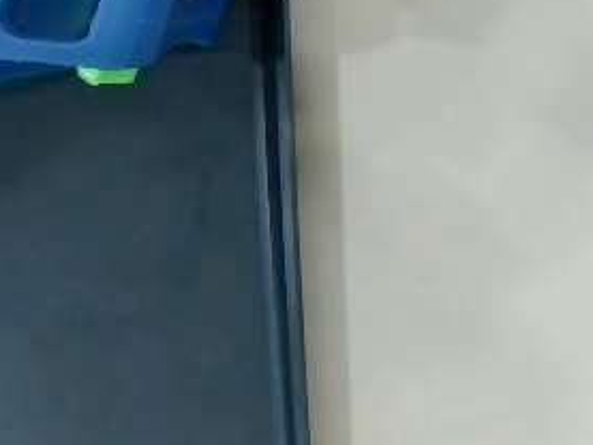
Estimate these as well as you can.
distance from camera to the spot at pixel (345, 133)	272mm
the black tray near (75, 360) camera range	318mm
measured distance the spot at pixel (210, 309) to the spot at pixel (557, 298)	129mm
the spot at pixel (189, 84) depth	285mm
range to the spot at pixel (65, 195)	309mm
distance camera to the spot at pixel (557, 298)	254mm
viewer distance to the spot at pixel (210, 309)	294mm
